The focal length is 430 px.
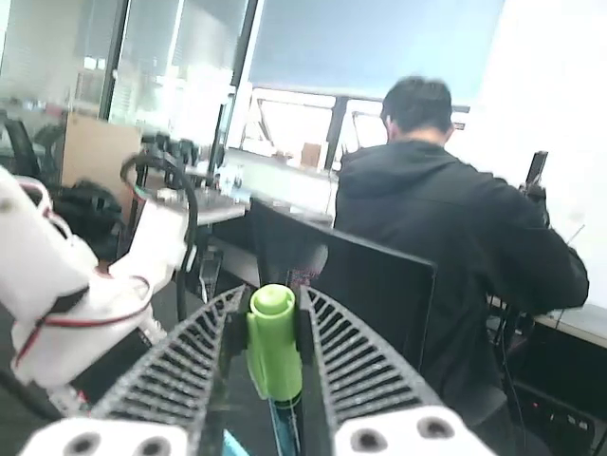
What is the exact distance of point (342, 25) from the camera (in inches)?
101.44

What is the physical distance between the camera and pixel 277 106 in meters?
2.829

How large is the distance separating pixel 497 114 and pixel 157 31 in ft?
7.439

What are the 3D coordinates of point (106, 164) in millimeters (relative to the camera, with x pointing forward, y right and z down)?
(2149, -954, -294)

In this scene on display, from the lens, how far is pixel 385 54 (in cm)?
239.6

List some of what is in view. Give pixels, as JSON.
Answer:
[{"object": "stubby green plastic marker", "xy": [275, 344]}]

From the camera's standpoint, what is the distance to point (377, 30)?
7.969ft

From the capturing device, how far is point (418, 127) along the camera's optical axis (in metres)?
0.981

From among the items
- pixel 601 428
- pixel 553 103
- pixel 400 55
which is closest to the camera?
pixel 601 428

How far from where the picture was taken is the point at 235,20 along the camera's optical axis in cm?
306.3

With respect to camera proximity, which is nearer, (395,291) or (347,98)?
(395,291)

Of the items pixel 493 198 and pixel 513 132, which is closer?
pixel 493 198

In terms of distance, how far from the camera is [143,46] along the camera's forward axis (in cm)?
293.8

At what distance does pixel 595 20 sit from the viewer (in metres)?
1.717

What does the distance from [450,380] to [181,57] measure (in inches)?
113.90

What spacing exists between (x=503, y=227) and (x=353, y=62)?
1.997 metres

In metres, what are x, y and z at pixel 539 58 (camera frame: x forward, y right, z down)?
(1.854, 1.037, -0.711)

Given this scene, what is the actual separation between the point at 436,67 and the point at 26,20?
8.103 feet
